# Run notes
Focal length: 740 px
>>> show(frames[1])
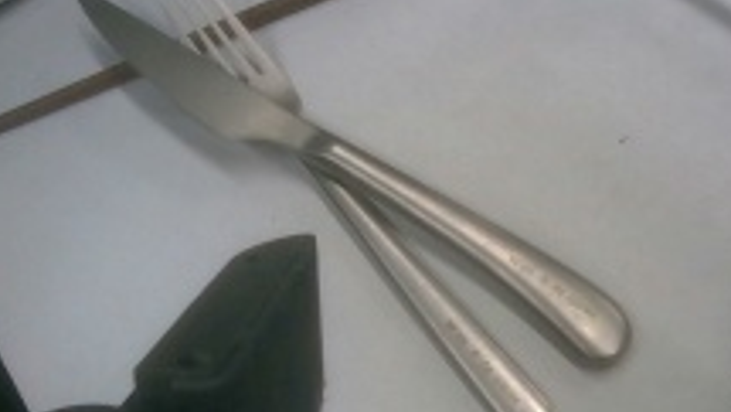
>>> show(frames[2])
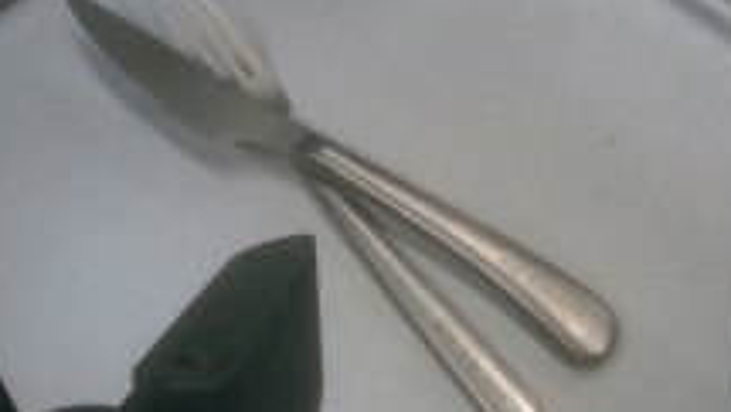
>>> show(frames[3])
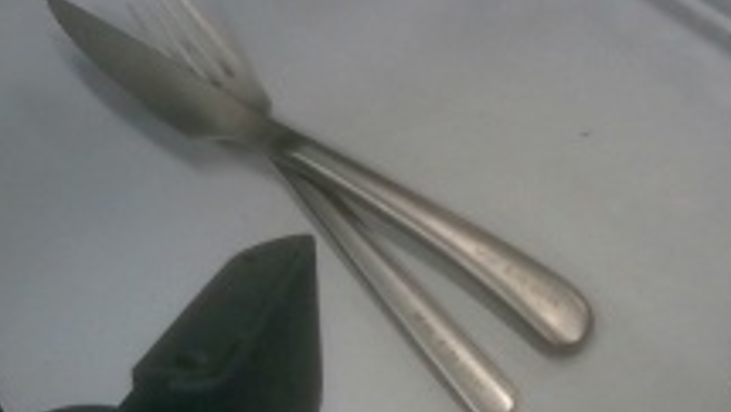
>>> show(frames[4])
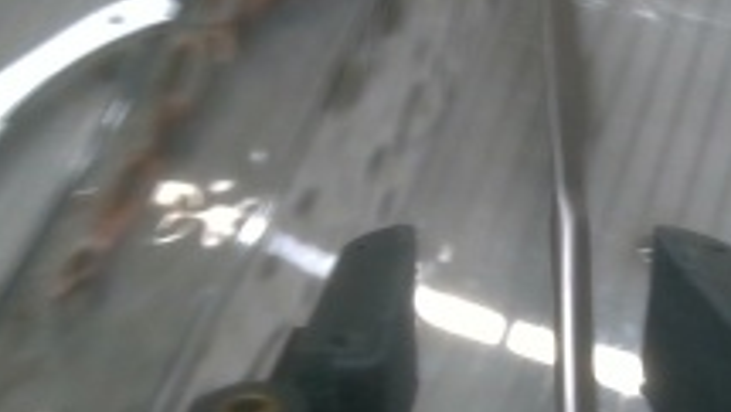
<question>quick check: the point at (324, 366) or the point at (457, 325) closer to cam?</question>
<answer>point at (324, 366)</answer>
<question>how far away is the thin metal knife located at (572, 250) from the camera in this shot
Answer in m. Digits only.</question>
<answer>0.208</answer>
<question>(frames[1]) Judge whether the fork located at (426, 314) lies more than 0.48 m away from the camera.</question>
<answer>No.</answer>
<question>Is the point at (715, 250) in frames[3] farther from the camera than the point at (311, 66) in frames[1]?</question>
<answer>No.</answer>
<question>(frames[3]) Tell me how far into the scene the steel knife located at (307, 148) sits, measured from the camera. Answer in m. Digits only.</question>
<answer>0.242</answer>
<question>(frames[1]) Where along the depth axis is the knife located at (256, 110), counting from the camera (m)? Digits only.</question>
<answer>0.249</answer>
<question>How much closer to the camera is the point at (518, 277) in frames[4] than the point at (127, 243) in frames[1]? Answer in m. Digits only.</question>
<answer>0.038</answer>
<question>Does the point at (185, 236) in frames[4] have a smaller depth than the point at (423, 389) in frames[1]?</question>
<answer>No.</answer>
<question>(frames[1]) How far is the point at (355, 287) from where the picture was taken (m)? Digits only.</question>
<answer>0.220</answer>
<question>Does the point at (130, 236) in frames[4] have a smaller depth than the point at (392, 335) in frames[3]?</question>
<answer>No.</answer>
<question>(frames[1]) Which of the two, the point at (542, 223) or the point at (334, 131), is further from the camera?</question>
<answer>point at (334, 131)</answer>
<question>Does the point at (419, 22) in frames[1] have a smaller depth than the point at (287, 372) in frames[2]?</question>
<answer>No.</answer>
